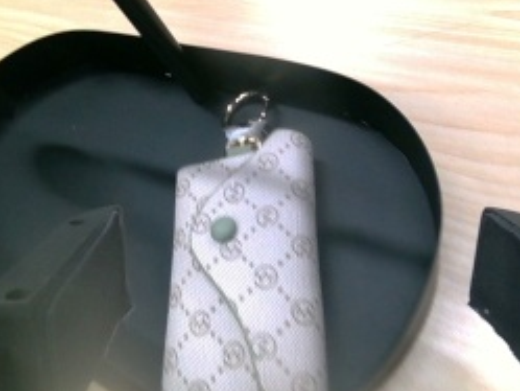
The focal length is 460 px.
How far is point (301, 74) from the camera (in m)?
0.203
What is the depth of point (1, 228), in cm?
26.1
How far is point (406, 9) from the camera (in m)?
0.237
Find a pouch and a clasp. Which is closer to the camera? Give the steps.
Pouch: at (251, 274), depth ≈ 16.5 cm
Clasp: at (247, 111), depth ≈ 23.4 cm
Comparison: 16.5 < 23.4
Closer to the camera: pouch
